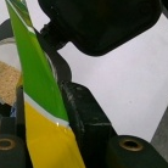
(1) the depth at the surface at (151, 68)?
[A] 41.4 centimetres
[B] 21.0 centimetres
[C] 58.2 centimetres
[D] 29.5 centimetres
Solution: [A]
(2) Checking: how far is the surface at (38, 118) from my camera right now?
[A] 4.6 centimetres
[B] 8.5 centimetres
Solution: [B]
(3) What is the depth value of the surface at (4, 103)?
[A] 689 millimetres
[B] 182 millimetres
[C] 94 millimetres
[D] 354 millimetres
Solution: [B]
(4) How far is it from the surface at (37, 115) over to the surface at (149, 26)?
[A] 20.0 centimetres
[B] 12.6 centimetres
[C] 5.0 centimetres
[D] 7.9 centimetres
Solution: [B]
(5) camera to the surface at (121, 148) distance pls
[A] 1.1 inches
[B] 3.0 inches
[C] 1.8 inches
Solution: [B]
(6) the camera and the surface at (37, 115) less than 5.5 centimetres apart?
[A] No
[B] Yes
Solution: [A]
